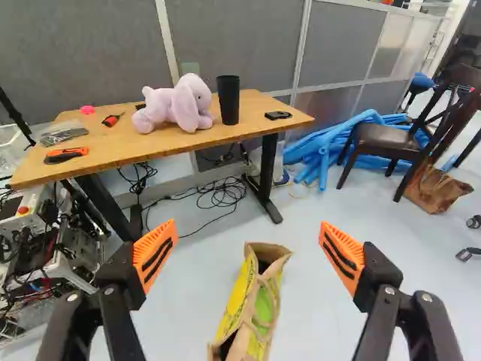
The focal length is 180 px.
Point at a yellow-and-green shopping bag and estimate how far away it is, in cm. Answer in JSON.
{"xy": [264, 307], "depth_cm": 69.0}
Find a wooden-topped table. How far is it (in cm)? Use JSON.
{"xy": [113, 153], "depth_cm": 55.6}
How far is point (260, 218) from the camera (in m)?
1.259
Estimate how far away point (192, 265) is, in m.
1.001
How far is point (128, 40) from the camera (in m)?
0.857
